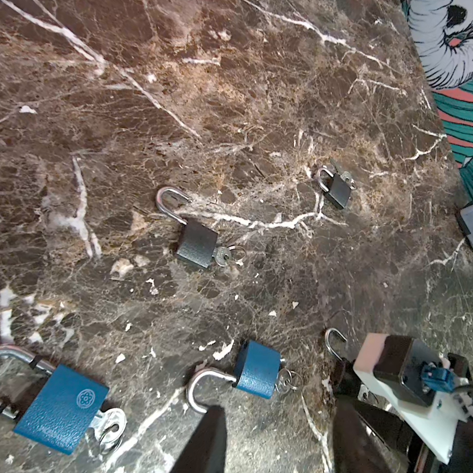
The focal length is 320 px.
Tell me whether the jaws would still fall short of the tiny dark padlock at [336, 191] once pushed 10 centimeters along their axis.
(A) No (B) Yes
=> B
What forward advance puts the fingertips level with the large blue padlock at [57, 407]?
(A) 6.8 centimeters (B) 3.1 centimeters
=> A
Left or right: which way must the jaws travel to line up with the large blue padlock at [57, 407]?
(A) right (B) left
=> B
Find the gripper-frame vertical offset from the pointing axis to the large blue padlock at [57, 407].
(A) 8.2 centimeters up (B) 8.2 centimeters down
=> B
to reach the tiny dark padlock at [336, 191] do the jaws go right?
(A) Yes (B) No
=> A
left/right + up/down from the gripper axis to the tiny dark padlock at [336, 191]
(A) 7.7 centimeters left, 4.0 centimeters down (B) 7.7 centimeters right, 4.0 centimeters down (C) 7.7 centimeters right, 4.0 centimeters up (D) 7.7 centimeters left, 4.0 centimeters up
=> B
